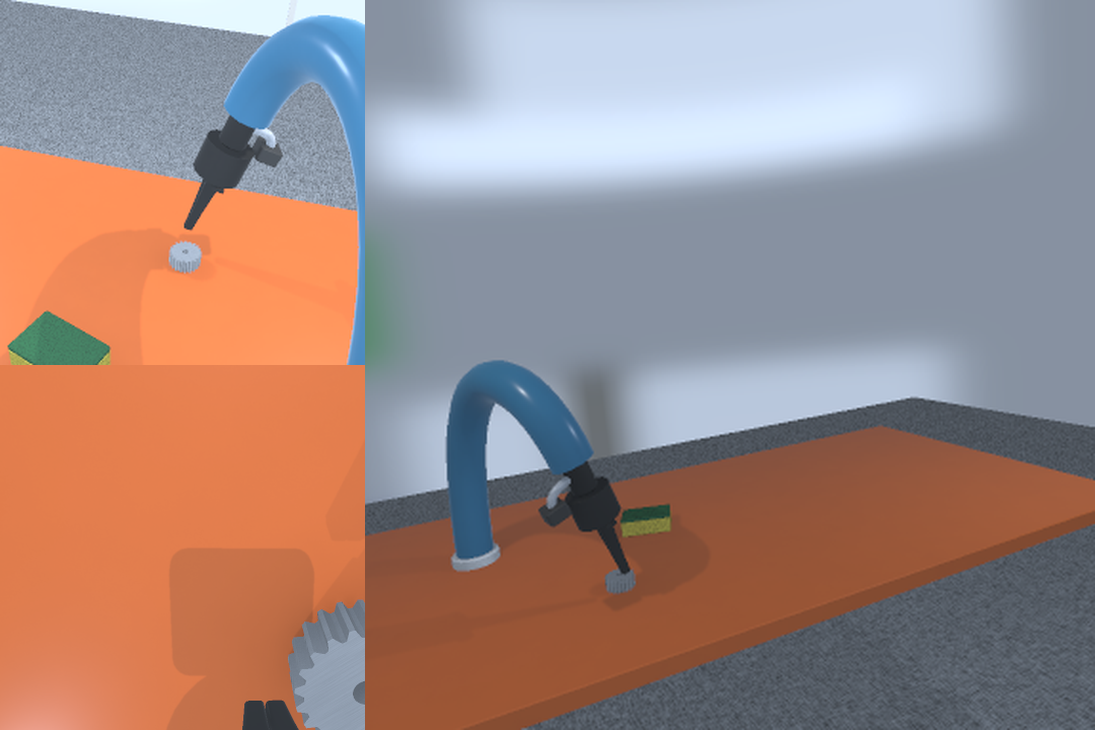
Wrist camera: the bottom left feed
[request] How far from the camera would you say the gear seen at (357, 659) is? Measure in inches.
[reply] Roughly 6.5 in.
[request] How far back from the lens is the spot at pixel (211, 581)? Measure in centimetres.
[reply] Its depth is about 18.3 cm.
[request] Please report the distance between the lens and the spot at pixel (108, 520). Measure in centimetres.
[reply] Its depth is about 17.9 cm.
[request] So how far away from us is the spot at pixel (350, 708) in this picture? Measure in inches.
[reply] The depth is 6.7 in.
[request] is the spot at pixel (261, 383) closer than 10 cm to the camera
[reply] no
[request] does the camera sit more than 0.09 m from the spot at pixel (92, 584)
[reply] yes
